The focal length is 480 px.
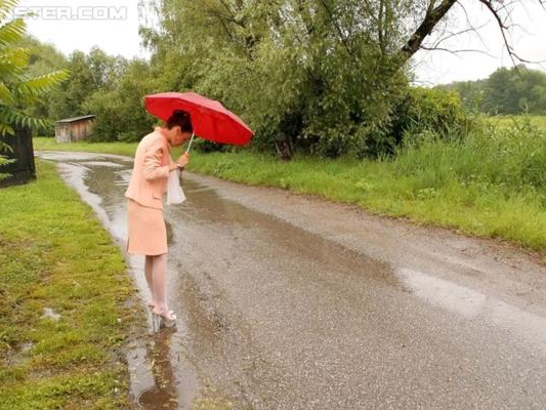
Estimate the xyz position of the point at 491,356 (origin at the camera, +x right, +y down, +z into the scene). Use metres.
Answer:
(1.79, 1.24, 3.93)

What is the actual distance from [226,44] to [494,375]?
13.6 m

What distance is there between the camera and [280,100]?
12.4 metres

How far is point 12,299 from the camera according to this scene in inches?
202

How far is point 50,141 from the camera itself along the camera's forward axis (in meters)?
45.9

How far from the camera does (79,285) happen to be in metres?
5.54

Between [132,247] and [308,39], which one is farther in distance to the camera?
[308,39]

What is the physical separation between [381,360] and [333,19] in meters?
9.80

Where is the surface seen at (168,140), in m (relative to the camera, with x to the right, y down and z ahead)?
(-0.95, -0.58, 4.31)

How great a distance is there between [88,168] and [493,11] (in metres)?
15.6

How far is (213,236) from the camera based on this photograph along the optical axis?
7927 mm

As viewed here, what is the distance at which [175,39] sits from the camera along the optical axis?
63.5ft

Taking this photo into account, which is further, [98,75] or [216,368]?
[98,75]

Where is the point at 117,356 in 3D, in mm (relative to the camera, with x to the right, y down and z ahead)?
(-1300, 1261, 3957)

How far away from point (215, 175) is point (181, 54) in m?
6.50

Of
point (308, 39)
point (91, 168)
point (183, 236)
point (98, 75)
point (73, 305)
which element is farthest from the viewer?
point (98, 75)

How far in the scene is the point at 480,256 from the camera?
21.2 feet

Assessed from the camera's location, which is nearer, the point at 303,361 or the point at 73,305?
the point at 303,361

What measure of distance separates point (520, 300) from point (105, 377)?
413 centimetres

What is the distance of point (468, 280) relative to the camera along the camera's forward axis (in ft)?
18.5

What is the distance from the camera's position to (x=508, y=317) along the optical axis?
15.2 ft

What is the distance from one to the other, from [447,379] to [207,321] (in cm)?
222

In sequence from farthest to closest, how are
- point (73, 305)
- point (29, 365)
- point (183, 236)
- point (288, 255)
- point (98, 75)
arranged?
point (98, 75) → point (183, 236) → point (288, 255) → point (73, 305) → point (29, 365)
